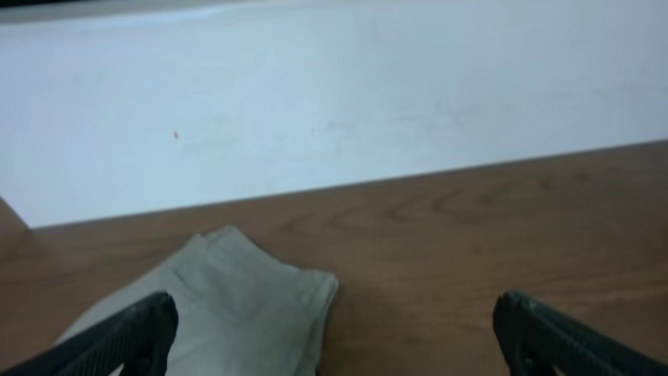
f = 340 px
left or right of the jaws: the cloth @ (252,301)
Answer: Left
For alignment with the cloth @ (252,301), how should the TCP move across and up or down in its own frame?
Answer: Left: 9.8cm / down: 21.8cm
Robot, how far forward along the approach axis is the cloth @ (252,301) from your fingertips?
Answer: 22.4cm
